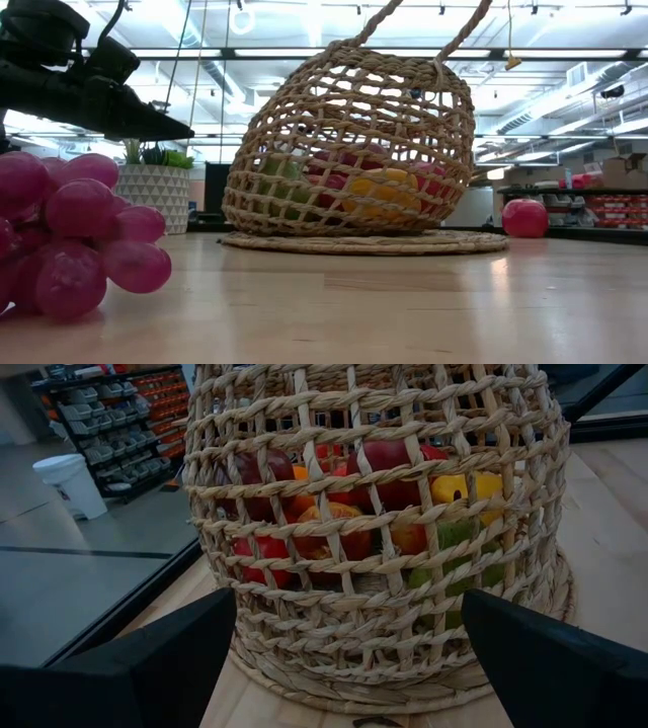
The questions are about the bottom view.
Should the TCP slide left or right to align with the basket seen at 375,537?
Right!

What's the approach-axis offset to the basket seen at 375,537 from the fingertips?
Around 8.3 centimetres to go.

